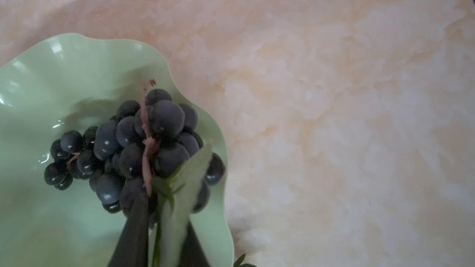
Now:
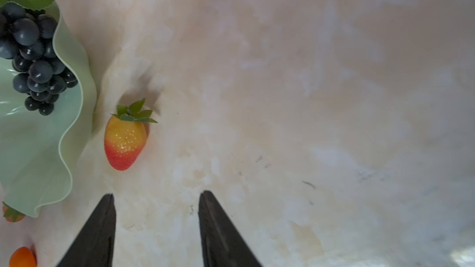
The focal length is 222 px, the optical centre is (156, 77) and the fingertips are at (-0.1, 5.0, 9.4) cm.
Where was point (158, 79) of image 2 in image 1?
[259, 234]
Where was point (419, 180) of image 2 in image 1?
out of view
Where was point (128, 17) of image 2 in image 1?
[242, 146]
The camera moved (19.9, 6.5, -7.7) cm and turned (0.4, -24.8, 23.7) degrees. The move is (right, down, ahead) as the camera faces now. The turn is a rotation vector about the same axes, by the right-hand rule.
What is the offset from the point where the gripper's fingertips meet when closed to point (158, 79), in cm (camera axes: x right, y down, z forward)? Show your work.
Match in image 1: (259, 234)
Lens distortion: small
With the camera's turn undone = (259, 234) rotated by (-0.4, 24.8, -23.7) degrees = (518, 208)
Disparity in x = 518 - 158 = 360 px
Pixels from centre = 518 - 156 = 362 px
Depth = (focal length * move right - pixels from centre * move ahead) / disparity = (222 * 19.9 - 362 * (-7.7)) / 360 = (4417.8 - (-2787.4)) / 360 = 7205.2 / 360 = 20.0 cm
Right of the camera = (x - centre x) * depth / focal length = (158 - 156) * 20.0 / 222 = 0.2 cm
Down from the camera = (y - centre y) * depth / focal length = (79 - 77) * 20.0 / 222 = 0.2 cm
From the fingertips = (right, down, depth) - fingertips = (0.2, 0.2, 20.0) - (-0.1, 5.0, 9.4) = (0.3, -4.8, 10.6) cm
Between the fingers? no
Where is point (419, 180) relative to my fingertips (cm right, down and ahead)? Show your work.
Match in image 1: out of view, so can't triangulate
Estimated depth: about 10.7 cm
Right of the camera: about 12.7 cm
Down from the camera: about 4.7 cm
From the fingertips = (right, down, depth) - fingertips = (12.7, 4.7, 10.7) - (-0.1, 5.0, 9.4) = (12.8, -0.3, 1.3) cm
Between the fingers? no
